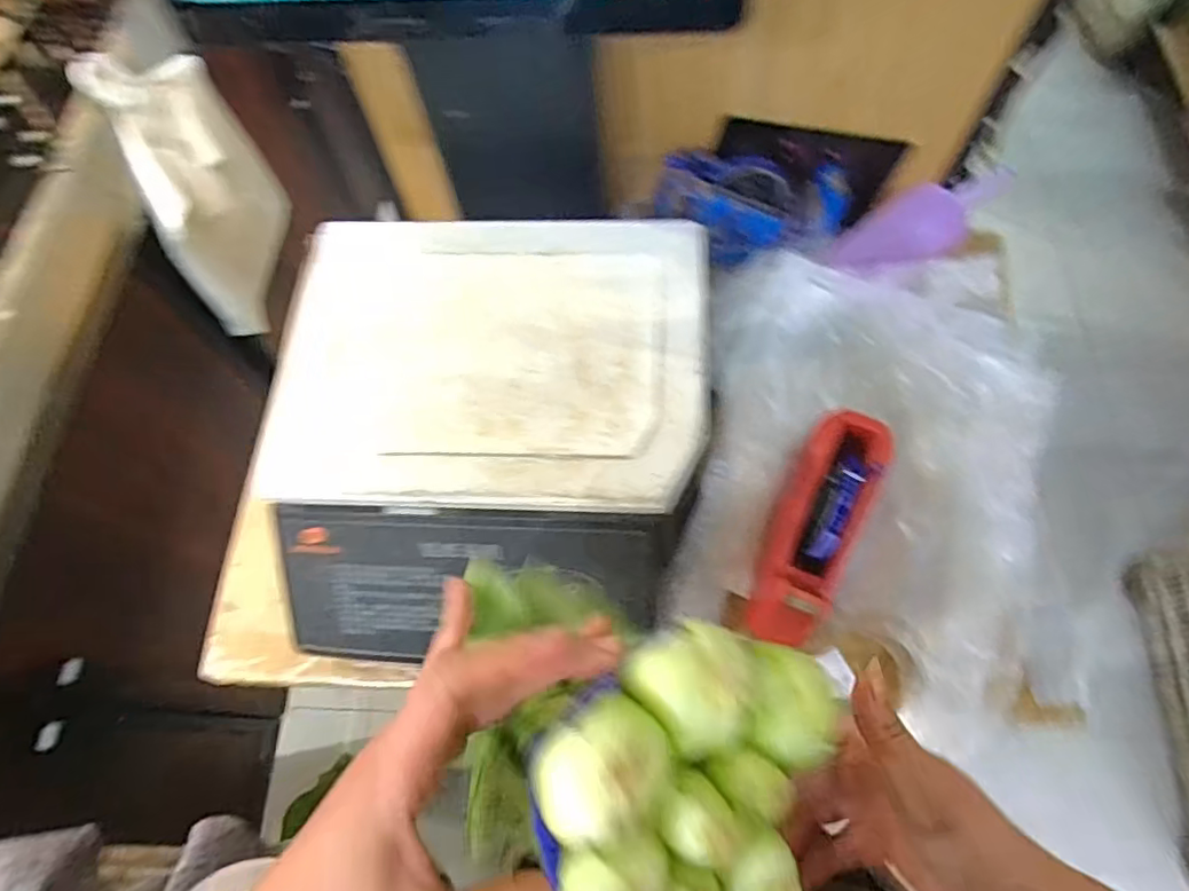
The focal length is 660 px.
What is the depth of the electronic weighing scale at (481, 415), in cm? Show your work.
Edge pixels: (256, 443), (708, 443)
Physical size ≈ 40.8 cm
Apparent size = 708 − 256 = 452 px
Depth = focal length × physical size / apparent size = 660 × 40.8 / 452 = 59.6 cm
